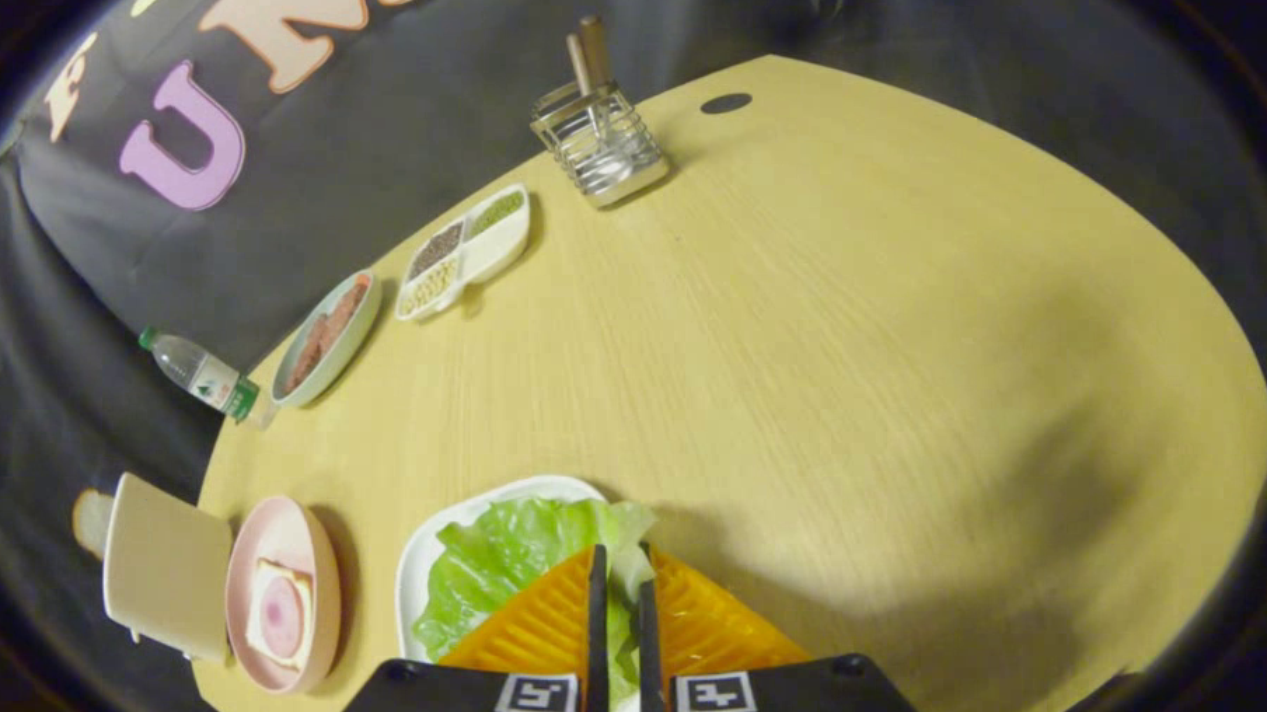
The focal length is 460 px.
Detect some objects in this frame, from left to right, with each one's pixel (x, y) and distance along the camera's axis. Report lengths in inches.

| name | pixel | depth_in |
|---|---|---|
| pink oval plate | [281, 530] | 11.3 |
| white divided dish | [477, 258] | 15.0 |
| metal wire utensil holder | [600, 142] | 12.6 |

